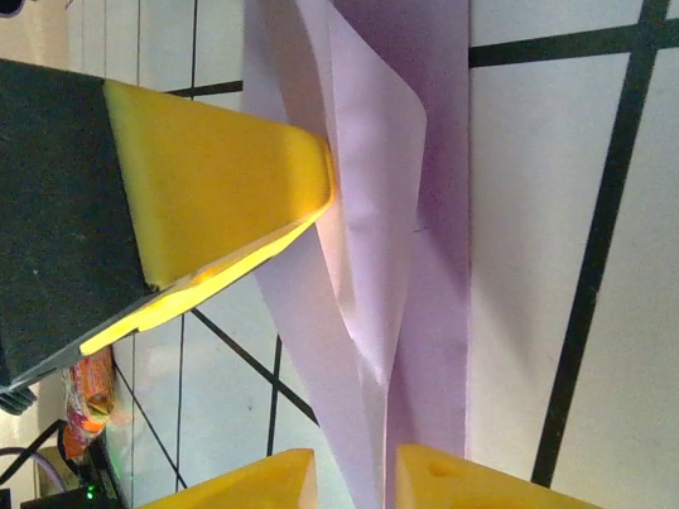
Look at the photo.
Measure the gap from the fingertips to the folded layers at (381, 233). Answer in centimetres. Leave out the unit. 4.6
